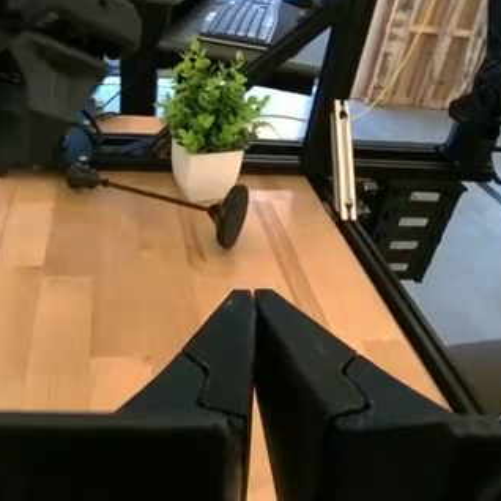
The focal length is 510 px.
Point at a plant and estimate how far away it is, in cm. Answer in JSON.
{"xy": [213, 114], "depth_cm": 56.5}
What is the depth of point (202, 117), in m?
0.550
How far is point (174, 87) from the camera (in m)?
0.578
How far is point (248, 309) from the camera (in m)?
0.093
